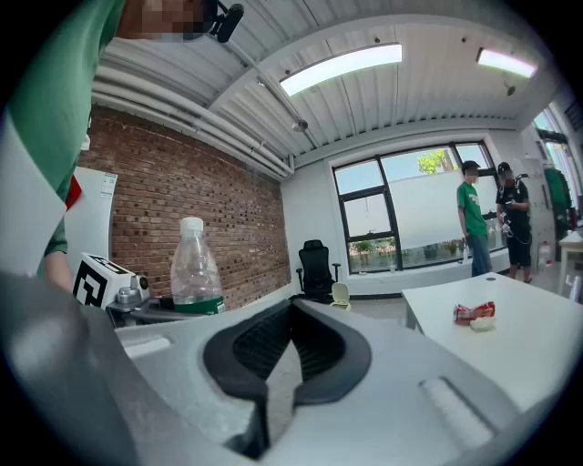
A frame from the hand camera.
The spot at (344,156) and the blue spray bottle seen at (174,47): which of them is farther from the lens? not in the image
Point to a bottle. (193,268)
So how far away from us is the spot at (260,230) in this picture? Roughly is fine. 2.2 m
